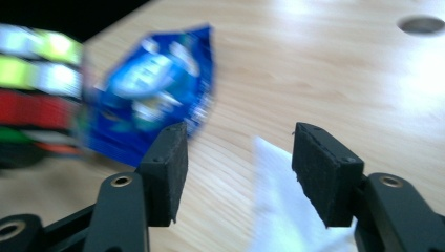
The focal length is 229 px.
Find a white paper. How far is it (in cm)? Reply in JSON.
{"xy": [278, 215], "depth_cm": 18.1}
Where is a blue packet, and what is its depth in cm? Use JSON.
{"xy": [152, 99], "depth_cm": 25.1}
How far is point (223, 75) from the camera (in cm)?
31.7
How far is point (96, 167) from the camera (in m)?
0.257
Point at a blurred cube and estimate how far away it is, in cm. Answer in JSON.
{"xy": [37, 99], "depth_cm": 16.5}
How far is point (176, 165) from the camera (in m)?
0.081
